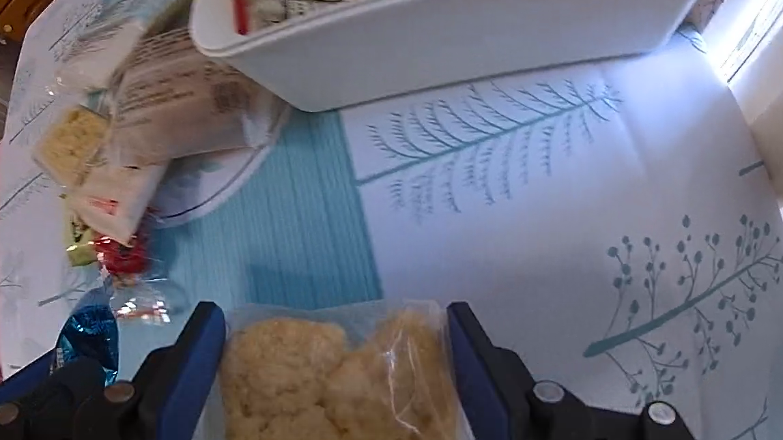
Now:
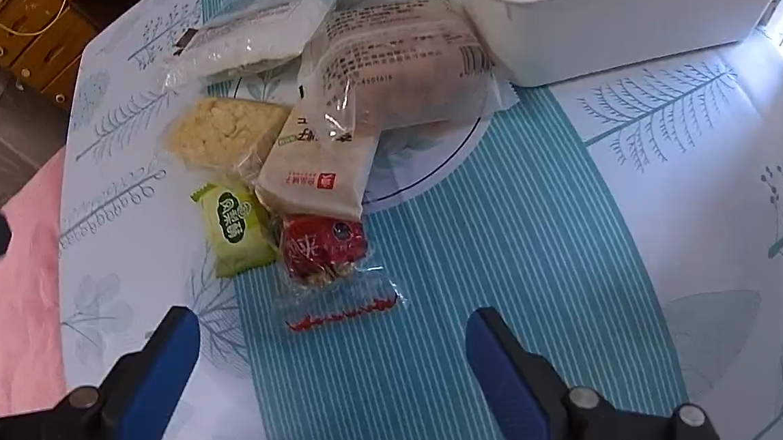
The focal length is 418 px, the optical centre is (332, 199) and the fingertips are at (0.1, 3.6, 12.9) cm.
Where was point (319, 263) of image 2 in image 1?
[112, 273]
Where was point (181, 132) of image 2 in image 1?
[48, 143]
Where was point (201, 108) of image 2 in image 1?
[67, 119]
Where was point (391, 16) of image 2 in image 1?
[175, 47]
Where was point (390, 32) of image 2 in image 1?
[163, 68]
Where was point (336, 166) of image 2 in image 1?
[121, 193]
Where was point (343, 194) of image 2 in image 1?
[119, 220]
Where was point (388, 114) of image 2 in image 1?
[157, 150]
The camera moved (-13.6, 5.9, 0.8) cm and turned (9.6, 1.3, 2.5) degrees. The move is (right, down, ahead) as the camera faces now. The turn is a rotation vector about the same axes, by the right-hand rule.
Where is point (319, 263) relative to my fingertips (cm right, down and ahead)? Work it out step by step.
Same point in image 1: (112, 273)
Lens distortion: too large to triangulate
Depth ≈ 21.4 cm
Right of the camera = (x − centre x) × depth / focal length = (319 − 332) × 21.4 / 418 = -0.7 cm
Down from the camera = (y − centre y) × depth / focal length = (263 − 199) × 21.4 / 418 = 3.3 cm
Offset = (right, down, depth) − fingertips = (-0.7, 3.3, 21.4) − (0.1, 3.6, 12.9) = (-0.8, -0.3, 8.5) cm
Between the fingers? no
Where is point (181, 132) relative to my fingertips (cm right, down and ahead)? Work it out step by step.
Same point in image 1: (48, 143)
Lens distortion: too large to triangulate
Depth ≈ 27.6 cm
Right of the camera ≈ -10.5 cm
Down from the camera ≈ -4.7 cm
Offset = (right, down, depth) − fingertips = (-10.5, -4.7, 27.6) − (0.1, 3.6, 12.9) = (-10.6, -8.3, 14.7) cm
Between the fingers? no
